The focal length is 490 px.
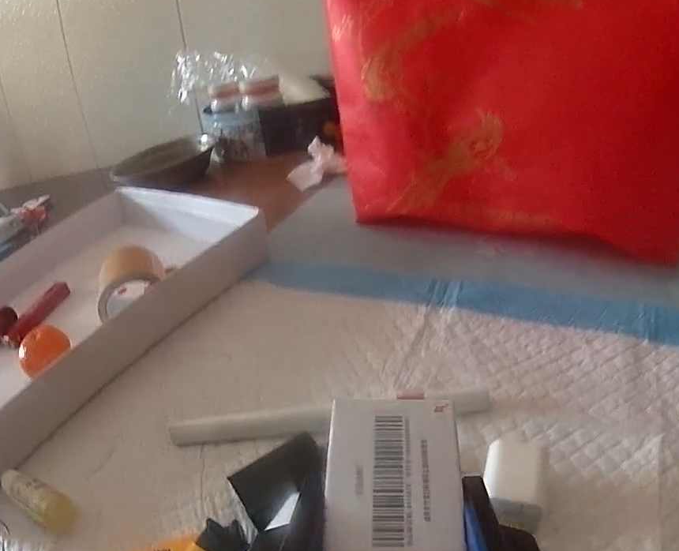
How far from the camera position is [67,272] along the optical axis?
443 millimetres

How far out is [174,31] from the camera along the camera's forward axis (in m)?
0.872

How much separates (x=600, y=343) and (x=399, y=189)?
7.19 inches

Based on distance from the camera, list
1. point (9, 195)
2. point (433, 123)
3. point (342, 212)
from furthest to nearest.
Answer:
point (9, 195) > point (342, 212) > point (433, 123)

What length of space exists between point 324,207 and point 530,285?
0.216 meters

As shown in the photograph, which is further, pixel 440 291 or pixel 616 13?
pixel 440 291

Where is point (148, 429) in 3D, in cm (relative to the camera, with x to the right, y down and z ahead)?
(-10.8, 8.1, 24.6)

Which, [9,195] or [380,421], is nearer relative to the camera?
[380,421]

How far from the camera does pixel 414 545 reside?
0.299ft

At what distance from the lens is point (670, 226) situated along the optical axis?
27.4 cm

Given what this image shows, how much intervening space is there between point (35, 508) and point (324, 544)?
186 millimetres

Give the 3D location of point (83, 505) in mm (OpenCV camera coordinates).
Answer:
(-137, 111, 207)

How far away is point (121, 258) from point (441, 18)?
264 mm

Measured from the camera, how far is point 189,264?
31.6cm

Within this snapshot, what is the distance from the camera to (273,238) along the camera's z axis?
0.416m

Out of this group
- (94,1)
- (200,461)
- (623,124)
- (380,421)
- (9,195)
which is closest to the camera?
(380,421)

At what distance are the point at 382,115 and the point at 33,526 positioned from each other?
0.337 metres

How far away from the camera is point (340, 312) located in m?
0.308

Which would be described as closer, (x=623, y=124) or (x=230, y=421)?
(x=230, y=421)

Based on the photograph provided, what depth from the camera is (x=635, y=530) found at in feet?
0.497

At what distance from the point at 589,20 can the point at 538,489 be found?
0.259 meters

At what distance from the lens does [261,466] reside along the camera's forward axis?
0.193 metres

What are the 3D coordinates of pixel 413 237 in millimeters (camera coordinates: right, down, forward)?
(57, -31, 380)
